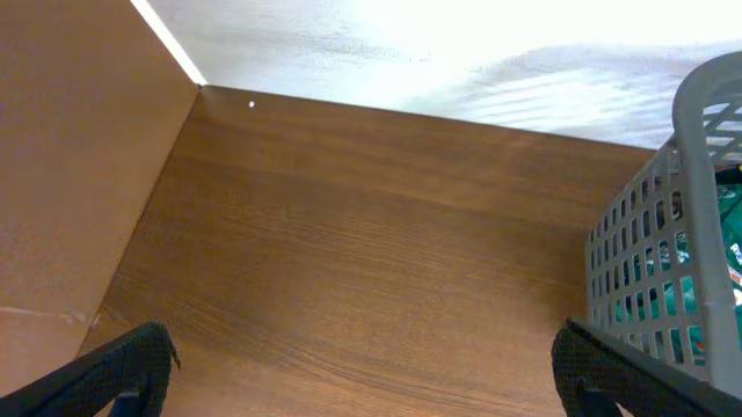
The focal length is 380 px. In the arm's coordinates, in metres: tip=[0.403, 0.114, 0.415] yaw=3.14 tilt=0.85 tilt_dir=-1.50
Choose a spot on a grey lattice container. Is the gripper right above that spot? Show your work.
Grey lattice container: pixel (661, 216)
Spot straight below the gripper: (398, 360)
Error right in the picture ≈ 0.235 m
Error up in the picture ≈ 0.115 m
Picture right, in the arm's axes = (cos(yaw), sin(yaw)) = (cos(3.14), sin(3.14)) = (-1.000, 0.002)
Picture up, in the arm's axes = (-sin(yaw), cos(yaw)) = (-0.002, -1.000)
Move = error right × picture right + error up × picture up = 0.235 × (-1.000, 0.002) + 0.115 × (-0.002, -1.000) = (-0.235, -0.115) m
Goal = tip + move = (0.403, 0.114) + (-0.235, -0.115) = (0.168, -0.001) m
Distance to move = √((-0.235)² + (-0.115)²) = 0.262 m
Lined up (within 0.02 m)? 0.262 ≥ 0.02, so no
